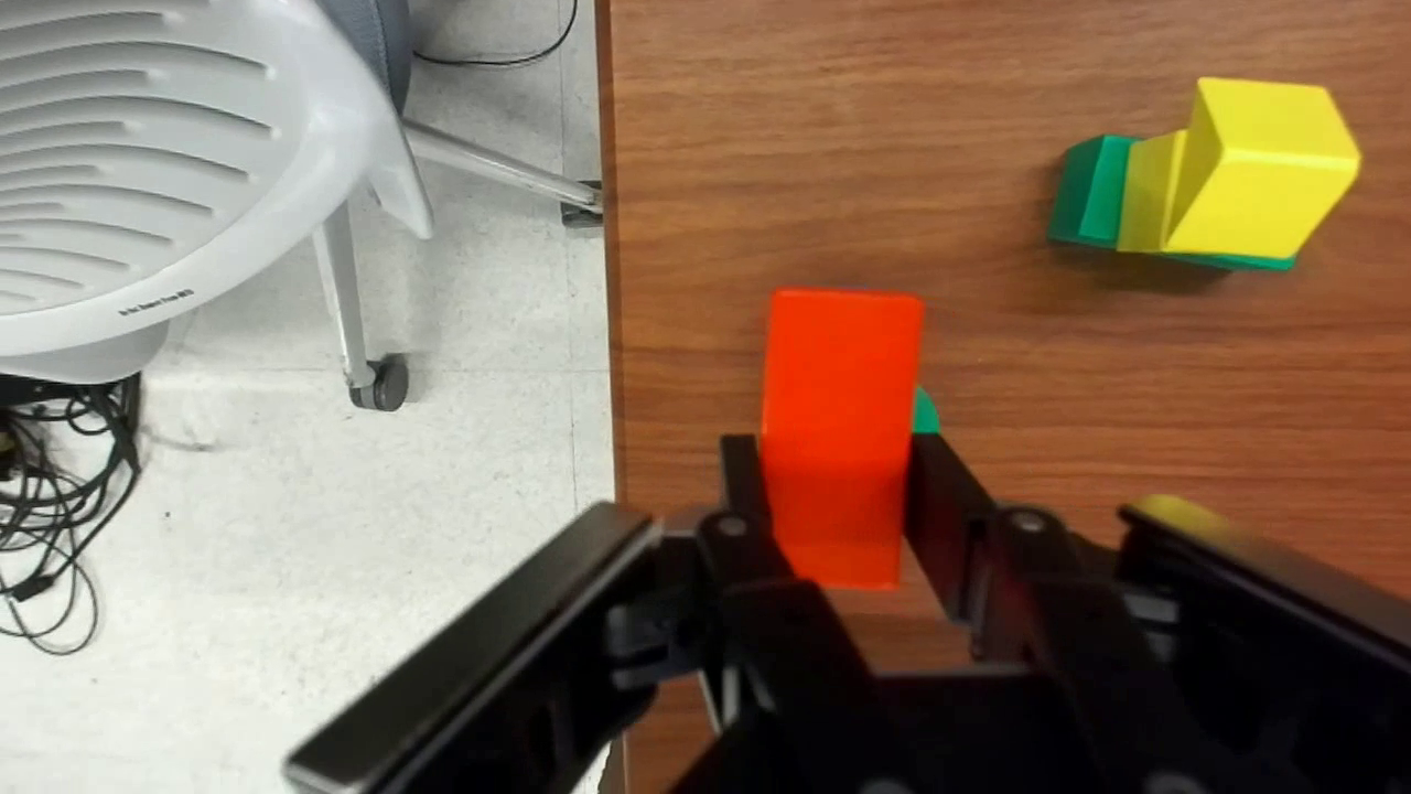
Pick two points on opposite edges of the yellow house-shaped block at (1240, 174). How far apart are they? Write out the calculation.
Physical size ≈ 4.0 cm
Opposite edges: (1236, 255), (1246, 81)
Size in the image = √((1246 - 1236)² + (255 - 81)²) = 174 px
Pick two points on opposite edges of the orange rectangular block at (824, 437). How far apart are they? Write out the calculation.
Physical size ≈ 2.9 cm
Opposite edges: (761, 432), (910, 444)
Size in the image = √((910 - 761)² + (444 - 432)²) = 149 px
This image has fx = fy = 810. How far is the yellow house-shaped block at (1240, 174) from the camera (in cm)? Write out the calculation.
Depth = focal length · physical size / size in the image = 810 · 4.0 / 174 = 18.6 cm
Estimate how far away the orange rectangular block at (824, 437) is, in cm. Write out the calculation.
Depth = focal length · physical size / size in the image = 810 · 2.9 / 149 = 15.8 cm
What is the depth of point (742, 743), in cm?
8.6
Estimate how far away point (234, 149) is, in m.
0.474
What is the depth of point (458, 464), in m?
1.081
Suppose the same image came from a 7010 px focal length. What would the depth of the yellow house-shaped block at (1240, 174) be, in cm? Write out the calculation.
Depth = focal length · physical size / size in the image = 7010 · 4.0 / 174 = 161.1 cm
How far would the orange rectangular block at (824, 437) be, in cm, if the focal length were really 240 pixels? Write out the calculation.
Depth = focal length · physical size / size in the image = 240 · 2.9 / 149 = 4.7 cm
